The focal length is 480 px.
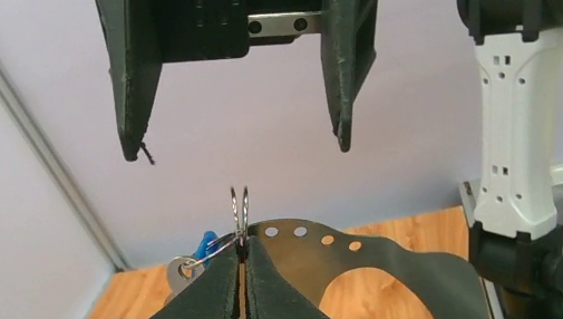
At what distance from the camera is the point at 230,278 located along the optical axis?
0.105m

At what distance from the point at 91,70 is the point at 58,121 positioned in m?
0.139

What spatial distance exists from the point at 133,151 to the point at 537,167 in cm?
42.5

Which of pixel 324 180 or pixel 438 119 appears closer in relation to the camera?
pixel 438 119

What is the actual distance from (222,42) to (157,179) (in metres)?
0.768

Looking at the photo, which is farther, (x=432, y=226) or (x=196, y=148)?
(x=196, y=148)

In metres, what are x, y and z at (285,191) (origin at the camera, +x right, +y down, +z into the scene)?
(0.006, 0.060, 0.905)

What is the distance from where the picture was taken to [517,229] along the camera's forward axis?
0.481 meters

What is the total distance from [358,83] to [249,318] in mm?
92

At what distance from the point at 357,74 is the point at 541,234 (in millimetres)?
407

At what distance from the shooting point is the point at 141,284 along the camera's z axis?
0.932 m

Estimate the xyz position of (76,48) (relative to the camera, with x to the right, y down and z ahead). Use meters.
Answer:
(-0.362, -0.196, 0.831)

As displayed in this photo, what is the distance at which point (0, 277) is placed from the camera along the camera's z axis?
0.776 metres

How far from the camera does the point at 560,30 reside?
1.410 ft

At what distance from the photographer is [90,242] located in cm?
100.4

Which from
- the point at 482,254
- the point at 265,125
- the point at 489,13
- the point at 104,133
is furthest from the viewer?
the point at 104,133

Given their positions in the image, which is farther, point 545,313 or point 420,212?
point 420,212

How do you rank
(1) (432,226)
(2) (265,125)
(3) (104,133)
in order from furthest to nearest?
(3) (104,133)
(2) (265,125)
(1) (432,226)

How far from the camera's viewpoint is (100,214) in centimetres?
100.5

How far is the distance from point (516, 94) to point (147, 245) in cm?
80.5

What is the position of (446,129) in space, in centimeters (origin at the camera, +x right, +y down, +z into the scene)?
(26.4, -4.7, 80.2)

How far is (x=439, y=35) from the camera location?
733 mm

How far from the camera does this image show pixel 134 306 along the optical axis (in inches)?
34.58
